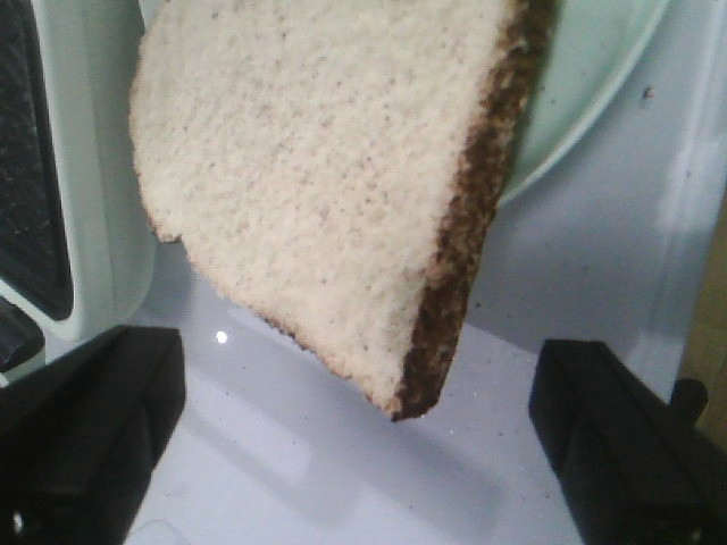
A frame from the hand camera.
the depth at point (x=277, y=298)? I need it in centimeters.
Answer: 16.4 centimeters.
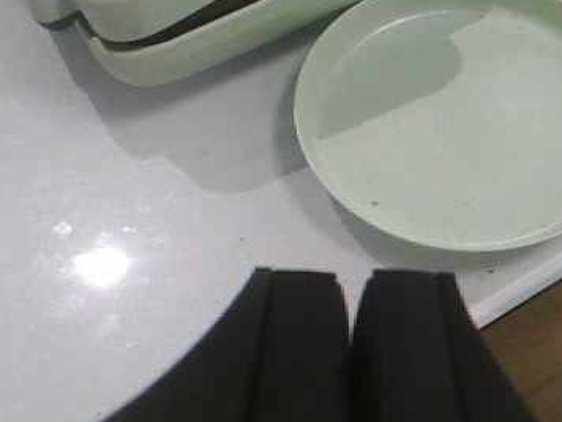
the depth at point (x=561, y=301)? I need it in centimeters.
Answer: 116.2 centimeters.
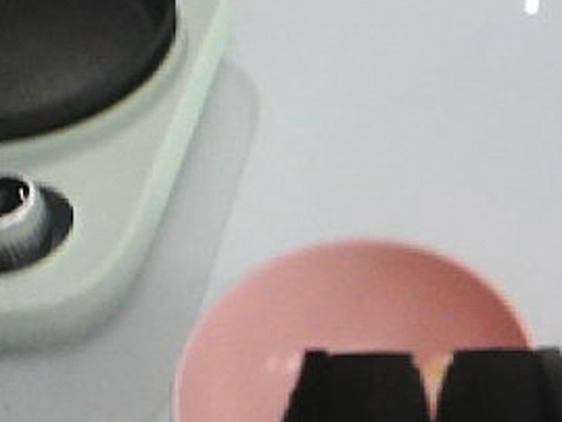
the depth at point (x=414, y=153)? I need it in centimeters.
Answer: 53.9 centimeters.
